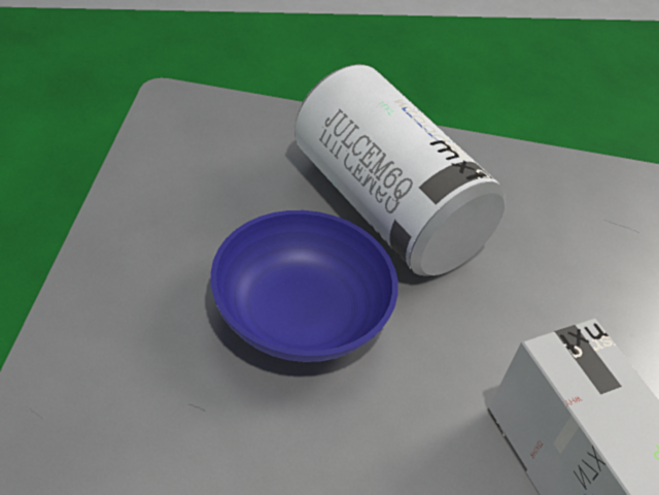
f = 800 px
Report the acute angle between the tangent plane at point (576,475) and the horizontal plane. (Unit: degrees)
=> 90
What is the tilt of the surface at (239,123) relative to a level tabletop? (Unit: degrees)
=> 0
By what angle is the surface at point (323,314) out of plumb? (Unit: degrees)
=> 90
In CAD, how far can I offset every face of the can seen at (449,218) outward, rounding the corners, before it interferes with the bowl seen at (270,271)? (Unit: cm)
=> 0.7
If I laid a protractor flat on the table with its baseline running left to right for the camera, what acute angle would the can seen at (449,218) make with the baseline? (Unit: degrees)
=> 56
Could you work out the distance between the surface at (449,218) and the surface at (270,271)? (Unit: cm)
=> 10.2
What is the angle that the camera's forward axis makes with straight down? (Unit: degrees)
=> 43
